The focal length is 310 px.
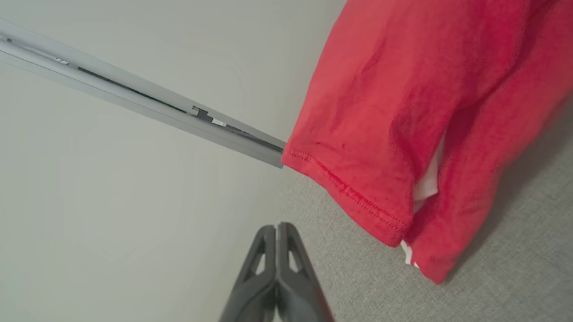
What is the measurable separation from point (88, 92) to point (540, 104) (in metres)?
0.76

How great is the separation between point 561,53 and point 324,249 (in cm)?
20.2

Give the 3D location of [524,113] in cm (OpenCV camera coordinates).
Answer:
(11.4, -2.3, 15.6)

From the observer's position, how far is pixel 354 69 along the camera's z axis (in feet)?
0.68

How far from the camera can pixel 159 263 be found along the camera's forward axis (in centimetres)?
89.7

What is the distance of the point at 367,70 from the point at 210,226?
759 mm

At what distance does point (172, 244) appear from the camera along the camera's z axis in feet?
2.87

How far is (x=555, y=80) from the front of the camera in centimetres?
15.6

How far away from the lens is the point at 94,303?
0.92m

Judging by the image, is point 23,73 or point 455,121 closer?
point 455,121

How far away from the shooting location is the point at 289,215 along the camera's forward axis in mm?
361

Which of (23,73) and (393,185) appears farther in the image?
(23,73)

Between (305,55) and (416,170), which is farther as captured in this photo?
(305,55)

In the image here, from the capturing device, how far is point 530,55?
16.3 cm

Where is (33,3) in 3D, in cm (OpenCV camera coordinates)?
(-47.5, -29.6, 59.2)

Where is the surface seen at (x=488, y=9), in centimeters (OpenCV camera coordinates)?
(9.8, -7.3, 16.1)

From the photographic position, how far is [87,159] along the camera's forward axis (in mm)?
733

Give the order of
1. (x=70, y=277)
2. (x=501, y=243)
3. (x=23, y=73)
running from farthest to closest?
(x=70, y=277)
(x=23, y=73)
(x=501, y=243)

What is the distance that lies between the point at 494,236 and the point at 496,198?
2.1 centimetres

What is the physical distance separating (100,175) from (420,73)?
2.604ft

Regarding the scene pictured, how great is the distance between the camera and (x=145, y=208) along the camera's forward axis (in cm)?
81.3

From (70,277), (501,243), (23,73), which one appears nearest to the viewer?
(501,243)

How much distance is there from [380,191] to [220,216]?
725 millimetres
